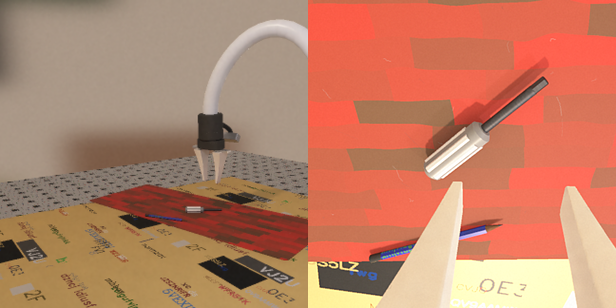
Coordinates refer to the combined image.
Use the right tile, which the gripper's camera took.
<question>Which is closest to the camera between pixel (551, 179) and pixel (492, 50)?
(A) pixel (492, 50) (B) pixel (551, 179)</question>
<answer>(A) pixel (492, 50)</answer>
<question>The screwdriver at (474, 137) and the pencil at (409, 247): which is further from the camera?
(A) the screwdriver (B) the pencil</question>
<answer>(B) the pencil</answer>
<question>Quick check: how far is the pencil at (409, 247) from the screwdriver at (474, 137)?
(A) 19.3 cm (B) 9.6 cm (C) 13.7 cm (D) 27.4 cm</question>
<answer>(C) 13.7 cm</answer>
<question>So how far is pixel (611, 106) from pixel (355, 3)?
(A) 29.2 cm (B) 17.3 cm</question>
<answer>(B) 17.3 cm</answer>
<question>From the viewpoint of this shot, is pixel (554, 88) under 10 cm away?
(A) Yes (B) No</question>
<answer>(B) No</answer>
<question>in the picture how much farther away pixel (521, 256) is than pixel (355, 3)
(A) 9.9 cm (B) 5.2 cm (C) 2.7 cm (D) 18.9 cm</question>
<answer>(A) 9.9 cm</answer>
